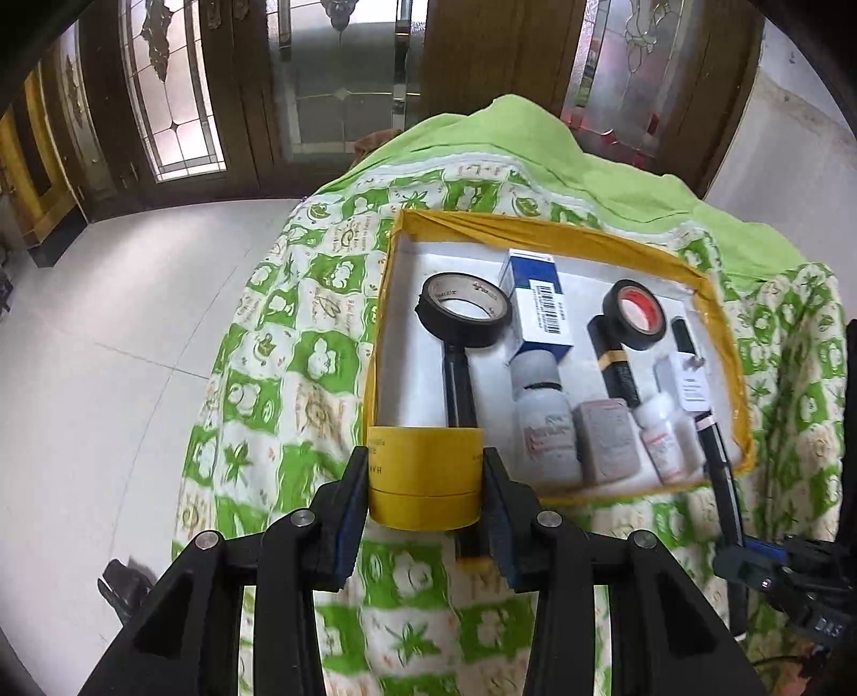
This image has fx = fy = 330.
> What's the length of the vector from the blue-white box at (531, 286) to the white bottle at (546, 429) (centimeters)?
9.3 centimetres
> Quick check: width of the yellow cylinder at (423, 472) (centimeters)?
3.6 centimetres
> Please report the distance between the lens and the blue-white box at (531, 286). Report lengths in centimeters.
19.8 centimetres
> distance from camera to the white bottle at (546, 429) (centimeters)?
15.9 centimetres
